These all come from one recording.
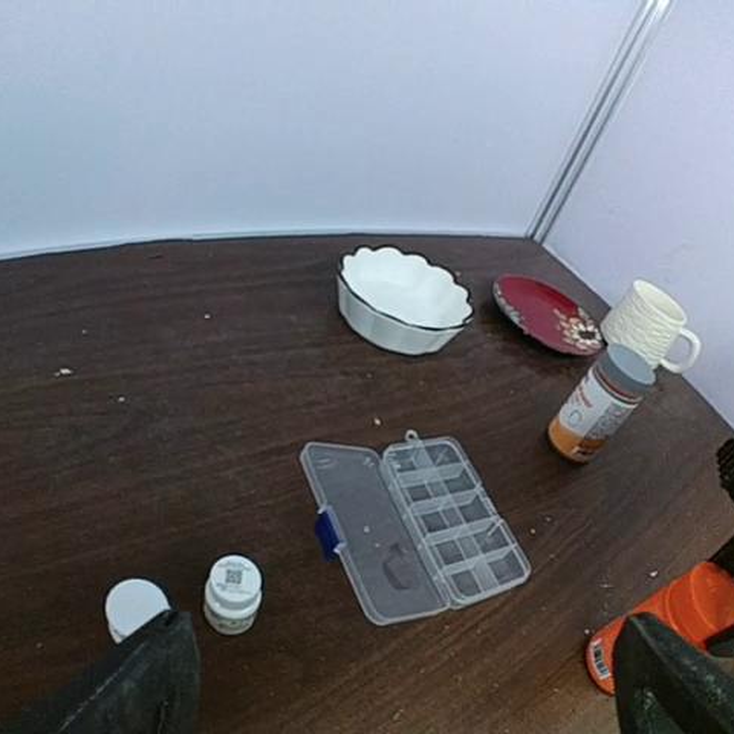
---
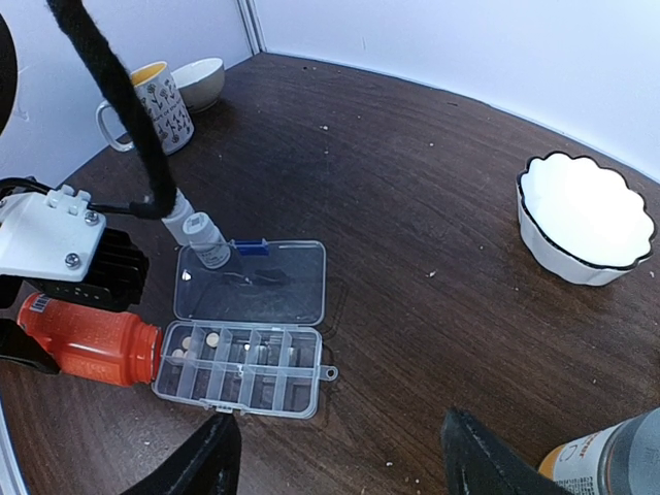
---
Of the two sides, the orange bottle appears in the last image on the left.
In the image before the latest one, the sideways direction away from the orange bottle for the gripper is left.
